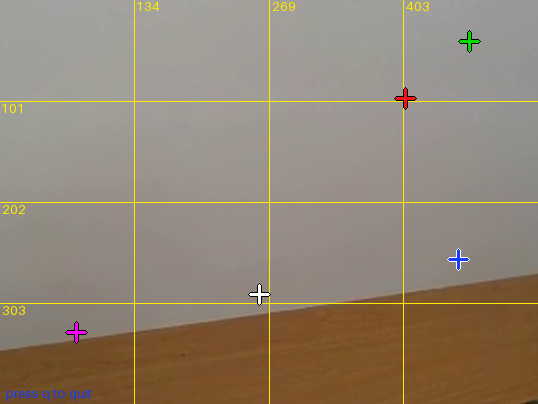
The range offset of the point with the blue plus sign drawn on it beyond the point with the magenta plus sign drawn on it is eighteen centimetres.
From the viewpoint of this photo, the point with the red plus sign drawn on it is sixty-three centimetres away.
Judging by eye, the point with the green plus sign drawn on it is sixty-two centimetres from the camera.
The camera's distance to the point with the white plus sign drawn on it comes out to seventy-one centimetres.
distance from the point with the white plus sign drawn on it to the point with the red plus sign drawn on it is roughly twenty-five centimetres
